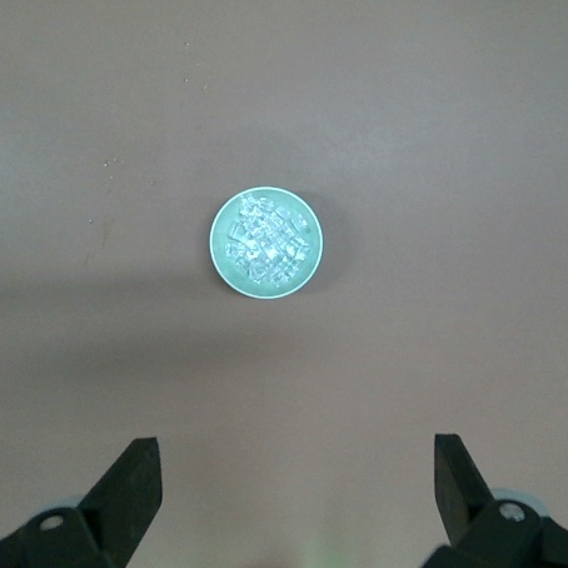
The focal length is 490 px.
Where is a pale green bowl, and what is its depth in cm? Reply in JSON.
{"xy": [235, 277], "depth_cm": 60.5}
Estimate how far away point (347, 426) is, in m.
0.68
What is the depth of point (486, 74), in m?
0.63
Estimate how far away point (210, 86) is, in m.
0.60
